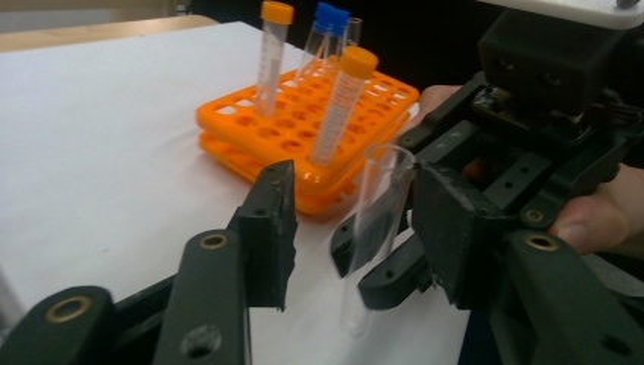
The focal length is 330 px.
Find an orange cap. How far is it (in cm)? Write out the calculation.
Location: (359, 61)
Opposite edges: (341, 56), (375, 68)
Apparent span = √((375 − 341)² + (68 − 56)²) = 36 px
Real span ≈ 2.1 cm
Distance from the camera = focal length × real span ÷ apparent span = 330 × 2.1 ÷ 36 = 19.2 cm
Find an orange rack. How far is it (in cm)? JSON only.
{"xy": [251, 140], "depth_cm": 24.1}
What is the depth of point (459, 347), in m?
0.206
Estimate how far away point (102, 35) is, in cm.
46.7
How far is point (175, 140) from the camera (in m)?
0.297
